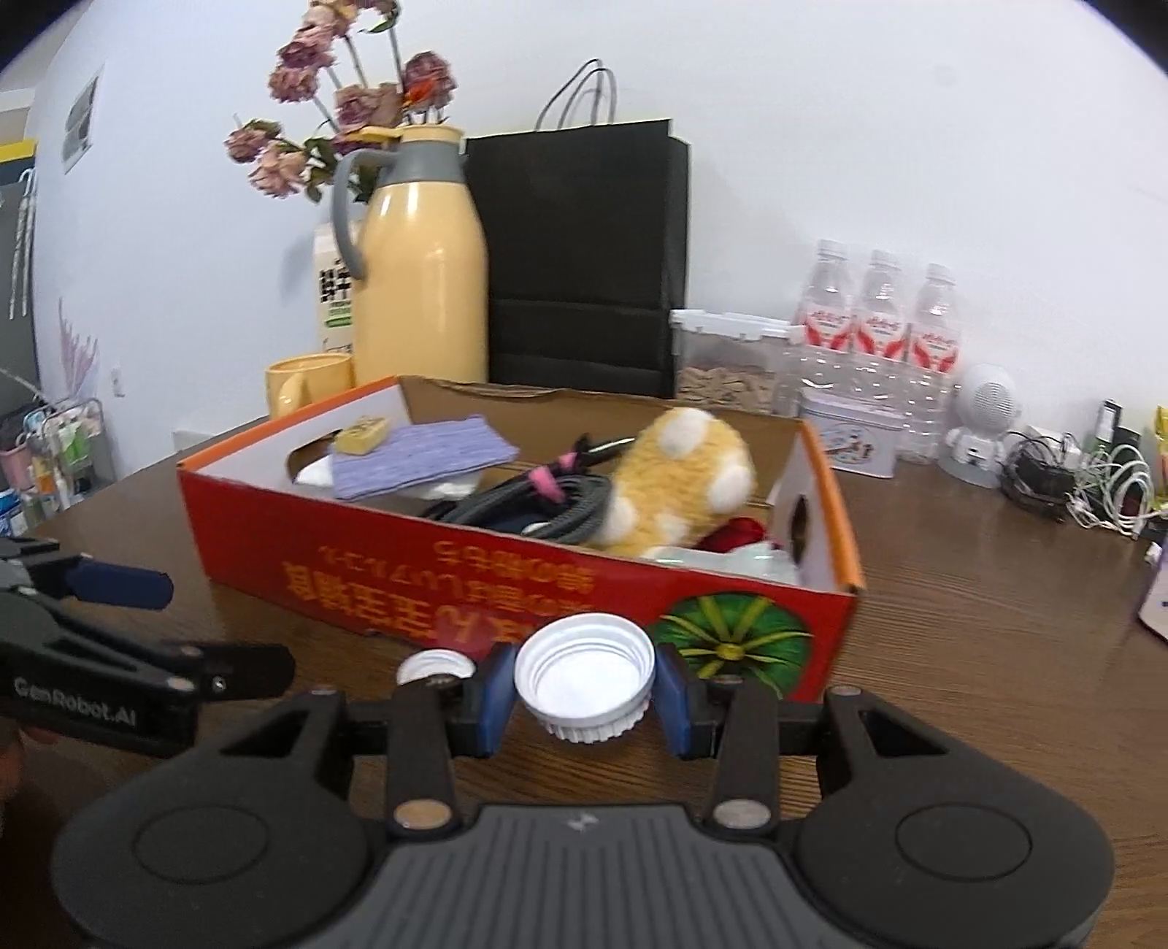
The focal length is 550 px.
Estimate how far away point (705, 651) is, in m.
0.179
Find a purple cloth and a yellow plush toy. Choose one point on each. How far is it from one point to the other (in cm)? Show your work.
Purple cloth: pixel (439, 450), depth ≈ 28.6 cm
Yellow plush toy: pixel (687, 472), depth ≈ 23.9 cm
Difference across the image ≈ 12.5 cm
Depth difference = 28.6 - 23.9 = 4.7 cm
Distance = √(difference across the image² + depth difference²) = √(12.5² + 4.7²) = 13.4 cm
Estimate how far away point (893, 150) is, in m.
0.425
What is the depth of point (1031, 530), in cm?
38.2
